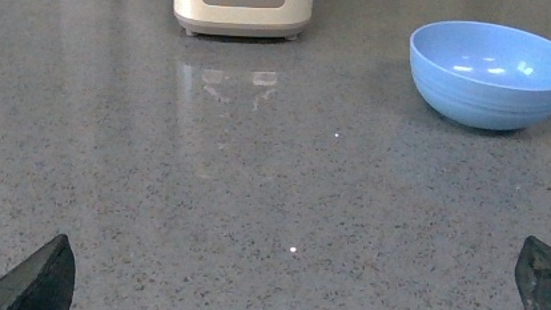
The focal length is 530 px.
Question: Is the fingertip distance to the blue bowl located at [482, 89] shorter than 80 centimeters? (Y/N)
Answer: Y

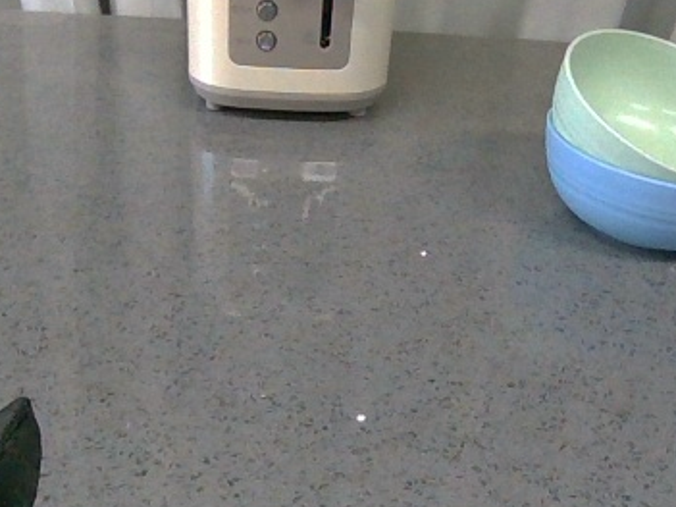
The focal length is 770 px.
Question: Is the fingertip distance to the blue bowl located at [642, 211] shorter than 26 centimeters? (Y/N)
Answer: N

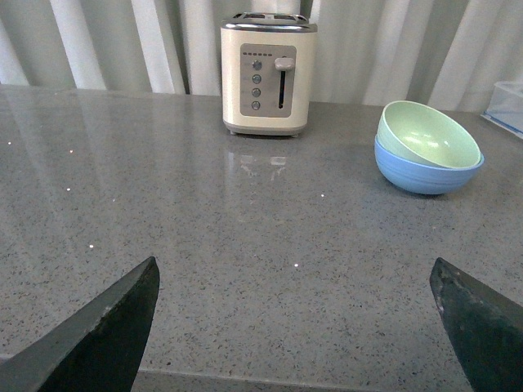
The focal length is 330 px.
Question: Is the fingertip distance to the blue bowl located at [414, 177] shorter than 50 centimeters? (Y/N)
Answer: Y

